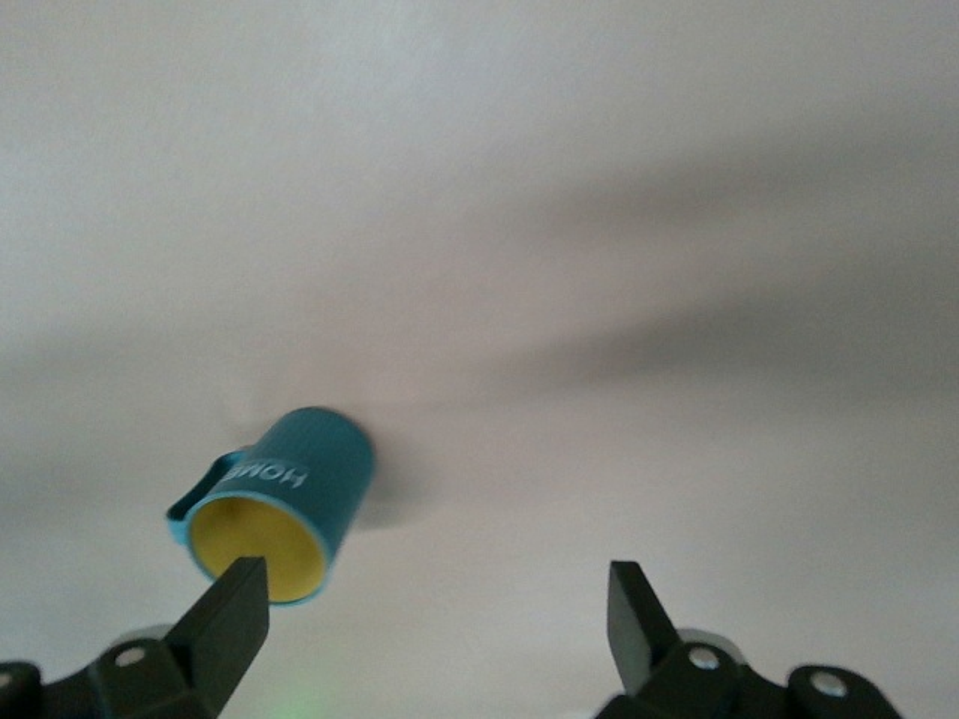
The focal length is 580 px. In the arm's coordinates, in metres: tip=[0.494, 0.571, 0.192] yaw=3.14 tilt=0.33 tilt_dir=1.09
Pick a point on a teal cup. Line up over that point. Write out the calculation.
Teal cup: at (280, 498)
Spot straight below the gripper: (511, 333)
Gap right in the picture ~ -0.104 m
Gap up in the picture ~ -0.054 m
Picture right, in the arm's axes = (cos(yaw), sin(yaw)) = (cos(3.14), sin(3.14)) = (-1.000, 0.002)
Picture up, in the arm's axes = (-sin(yaw), cos(yaw)) = (-0.002, -1.000)
Move = gap right * picture right + gap up * picture up = -0.104 * (-1.000, 0.002) + (-0.054) * (-0.002, -1.000) = (0.104, 0.054) m
Goal = tip + move = (0.494, 0.571) + (0.104, 0.054) = (0.598, 0.625) m
Length of the move = sqrt(0.104**2 + 0.054**2) = 0.117 m
Lined up before moving (within 0.02 m)? 0.117 >= 0.02, so no
